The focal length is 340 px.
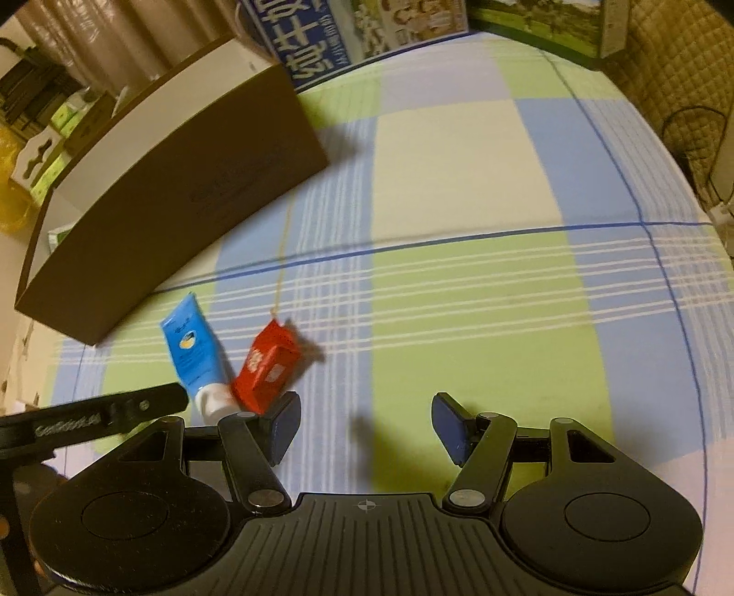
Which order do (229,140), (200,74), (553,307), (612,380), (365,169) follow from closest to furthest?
(612,380) < (553,307) < (229,140) < (365,169) < (200,74)

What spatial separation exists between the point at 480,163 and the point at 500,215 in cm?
5.8

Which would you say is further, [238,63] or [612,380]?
[238,63]

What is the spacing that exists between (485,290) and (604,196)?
0.449 ft

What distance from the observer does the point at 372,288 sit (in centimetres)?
23.8

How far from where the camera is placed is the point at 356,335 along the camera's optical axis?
0.746 ft

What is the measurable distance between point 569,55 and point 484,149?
0.787 ft

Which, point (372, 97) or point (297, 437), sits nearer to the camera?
point (297, 437)

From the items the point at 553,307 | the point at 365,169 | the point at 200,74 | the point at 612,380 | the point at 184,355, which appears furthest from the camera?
the point at 200,74

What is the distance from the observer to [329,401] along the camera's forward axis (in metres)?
0.213

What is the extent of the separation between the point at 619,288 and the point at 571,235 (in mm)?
52

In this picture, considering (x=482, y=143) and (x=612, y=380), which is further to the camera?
(x=482, y=143)

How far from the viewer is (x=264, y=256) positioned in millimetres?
276

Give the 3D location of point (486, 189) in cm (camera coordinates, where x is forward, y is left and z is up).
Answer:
(24.4, -9.4, 10.0)

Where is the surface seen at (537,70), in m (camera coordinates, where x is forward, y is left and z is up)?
(0.290, -0.202, 0.292)

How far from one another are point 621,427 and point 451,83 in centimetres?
36.6

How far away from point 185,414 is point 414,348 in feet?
0.605

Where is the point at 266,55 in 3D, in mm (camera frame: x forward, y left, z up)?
(222, 86, 225)

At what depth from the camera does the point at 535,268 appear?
0.689 feet

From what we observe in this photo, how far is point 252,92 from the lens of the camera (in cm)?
20.3

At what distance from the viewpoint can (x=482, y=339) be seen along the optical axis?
0.203m

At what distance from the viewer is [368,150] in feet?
0.965

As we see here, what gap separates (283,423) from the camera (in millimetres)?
109
